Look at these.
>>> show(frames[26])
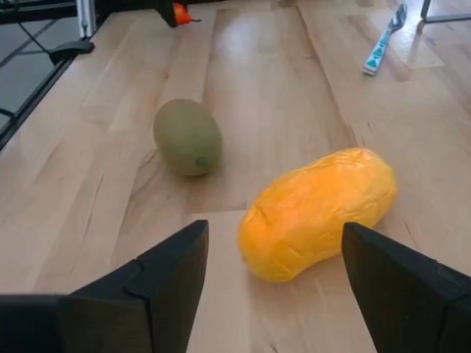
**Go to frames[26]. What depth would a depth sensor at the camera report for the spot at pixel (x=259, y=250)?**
Around 16.1cm.

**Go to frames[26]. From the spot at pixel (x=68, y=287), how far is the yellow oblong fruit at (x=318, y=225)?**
The distance is about 16.1cm.

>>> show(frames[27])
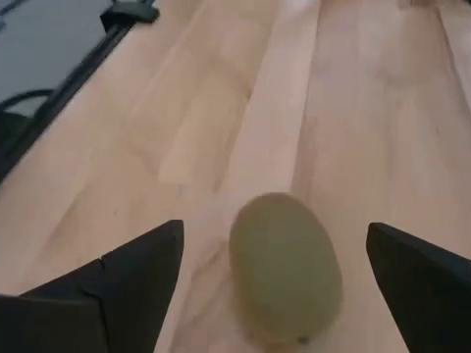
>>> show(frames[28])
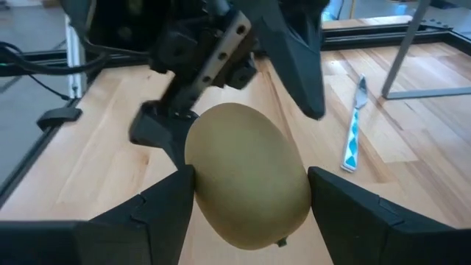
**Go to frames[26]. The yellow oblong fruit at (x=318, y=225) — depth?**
16.1cm, roughly.

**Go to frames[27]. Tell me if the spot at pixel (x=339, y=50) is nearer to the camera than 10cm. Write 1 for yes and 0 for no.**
0

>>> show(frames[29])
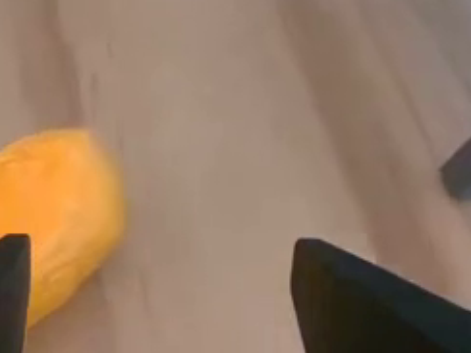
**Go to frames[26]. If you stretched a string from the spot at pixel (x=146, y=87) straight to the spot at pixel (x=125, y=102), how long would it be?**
roughly 3.4cm

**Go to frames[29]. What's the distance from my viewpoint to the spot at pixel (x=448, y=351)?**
The camera is 7.2cm from the spot at pixel (x=448, y=351).

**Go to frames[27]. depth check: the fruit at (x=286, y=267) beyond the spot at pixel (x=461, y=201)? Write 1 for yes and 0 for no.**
0

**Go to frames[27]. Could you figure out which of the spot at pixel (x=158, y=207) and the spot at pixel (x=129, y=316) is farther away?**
The spot at pixel (x=158, y=207) sits farther back.

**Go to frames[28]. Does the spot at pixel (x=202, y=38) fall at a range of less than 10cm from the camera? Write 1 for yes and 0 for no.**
0

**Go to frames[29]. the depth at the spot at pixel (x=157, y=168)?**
Estimated at 25.2cm.

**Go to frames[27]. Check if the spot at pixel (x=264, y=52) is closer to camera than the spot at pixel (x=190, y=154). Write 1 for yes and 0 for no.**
0

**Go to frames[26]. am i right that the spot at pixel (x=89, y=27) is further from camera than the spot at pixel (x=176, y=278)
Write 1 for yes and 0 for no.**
1

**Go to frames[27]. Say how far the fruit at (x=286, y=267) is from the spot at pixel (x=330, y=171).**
It's about 10.8cm.

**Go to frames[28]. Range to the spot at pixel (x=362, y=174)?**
Looks like 26.3cm.

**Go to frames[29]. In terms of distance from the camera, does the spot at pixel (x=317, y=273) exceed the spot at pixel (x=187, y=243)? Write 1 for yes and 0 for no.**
0

